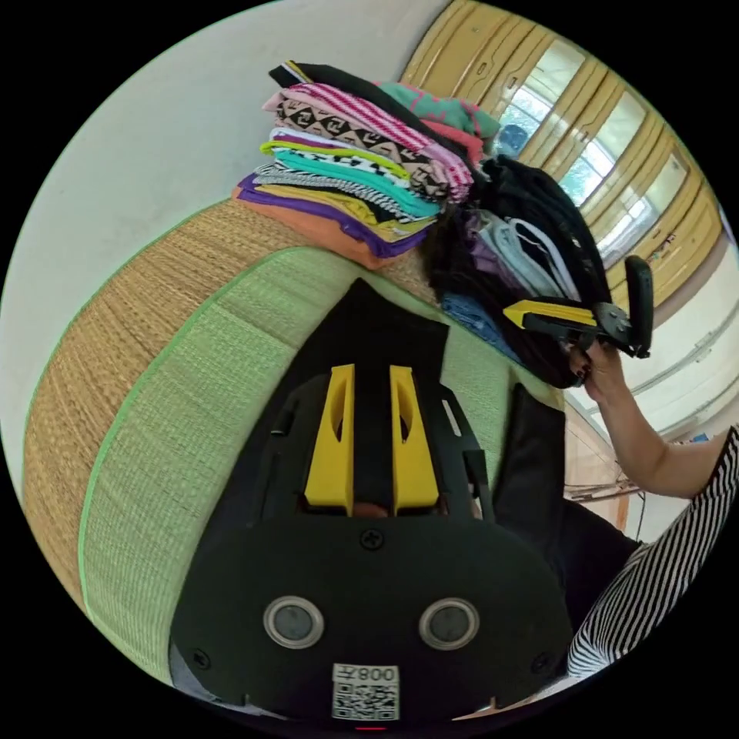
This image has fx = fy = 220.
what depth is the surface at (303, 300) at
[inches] 11.3 inches.
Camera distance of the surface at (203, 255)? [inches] 10.4 inches.
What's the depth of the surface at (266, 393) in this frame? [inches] 8.7 inches.
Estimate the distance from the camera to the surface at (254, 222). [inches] 12.9 inches.
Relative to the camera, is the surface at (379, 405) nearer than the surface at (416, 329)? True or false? True.
